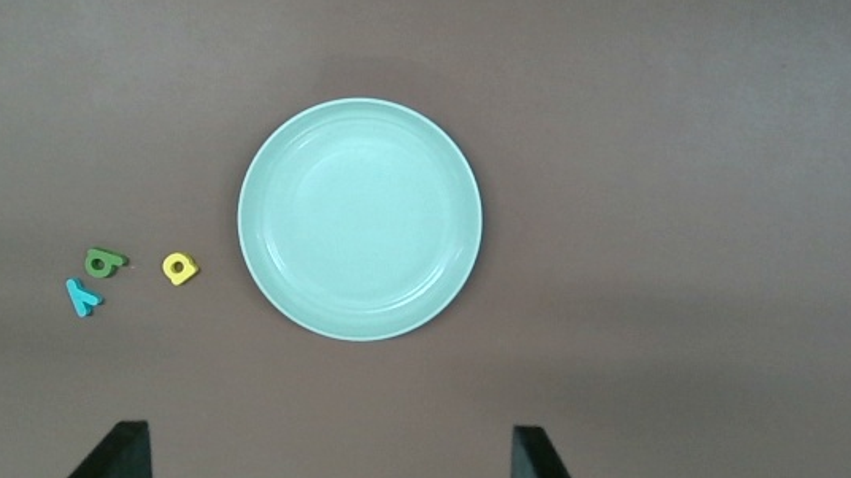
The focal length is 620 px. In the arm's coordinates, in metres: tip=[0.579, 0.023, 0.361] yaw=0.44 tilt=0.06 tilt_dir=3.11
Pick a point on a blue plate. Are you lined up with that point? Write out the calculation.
Blue plate: pixel (361, 205)
Spot straight below the gripper: (382, 248)
Gap right in the picture ≈ -0.017 m
Gap up in the picture ≈ 0.036 m
Picture right, in the arm's axes = (cos(yaw), sin(yaw)) = (cos(0.44), sin(0.44)) = (0.905, 0.426)
Picture up, in the arm's axes = (-sin(yaw), cos(yaw)) = (-0.426, 0.905)
Move = gap right × picture right + gap up × picture up = -0.017 × (0.905, 0.426) + 0.036 × (-0.426, 0.905) = (-0.031, 0.025) m
Target = tip + move = (0.579, 0.023) + (-0.031, 0.025) = (0.548, 0.048) m
Distance to move = √((-0.031)² + 0.025²) = 0.040 m
Lined up (within 0.02 m)? 0.040 ≥ 0.02, so no
